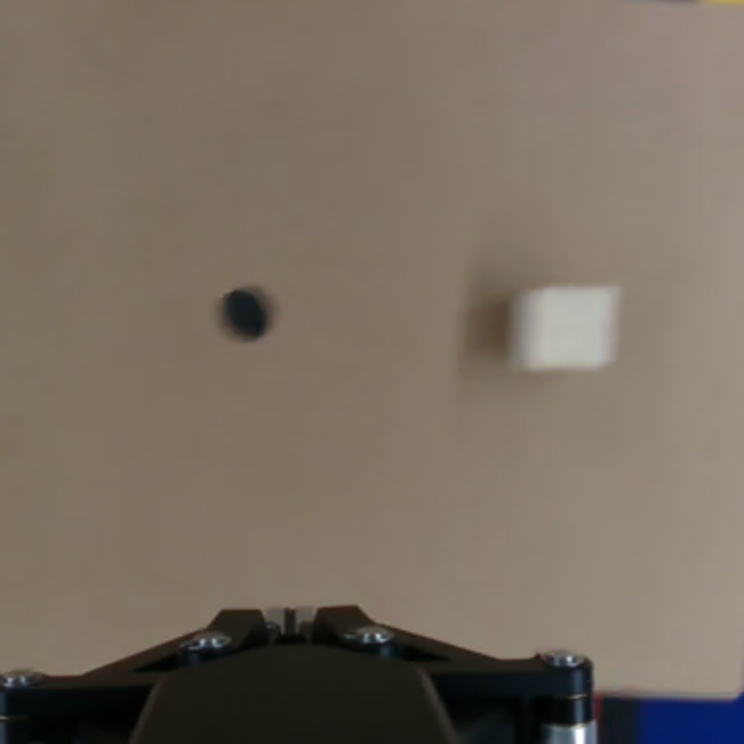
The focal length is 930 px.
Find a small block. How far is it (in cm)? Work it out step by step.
Location: (563, 323)
Opposite edges: (564, 286), (564, 368)
Size in the image = 368 - 286 = 82 px
Physical size ~ 3.3 cm
Distance from the camera = focal length * physical size / size in the image = 930 * 3.3 / 82 = 37.4 cm
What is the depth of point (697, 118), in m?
0.397
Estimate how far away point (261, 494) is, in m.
0.401
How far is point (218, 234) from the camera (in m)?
0.393
